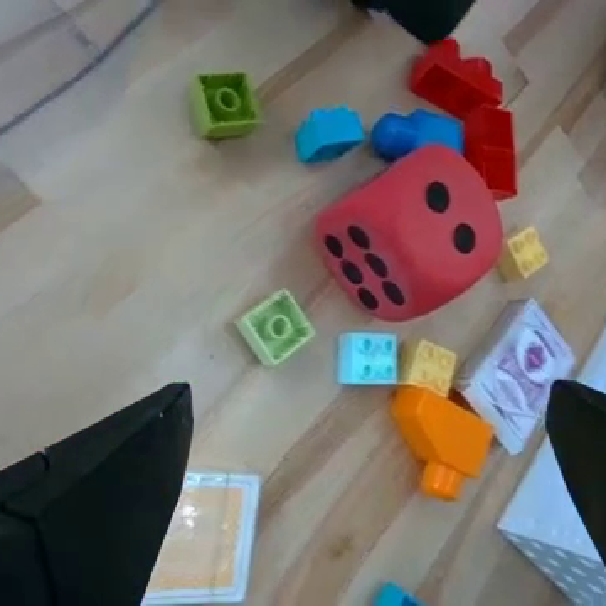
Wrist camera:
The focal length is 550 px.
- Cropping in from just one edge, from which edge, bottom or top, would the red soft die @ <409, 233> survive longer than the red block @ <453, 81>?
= top
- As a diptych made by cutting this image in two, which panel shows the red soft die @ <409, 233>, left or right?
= right
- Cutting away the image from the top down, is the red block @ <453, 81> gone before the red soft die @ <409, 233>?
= yes
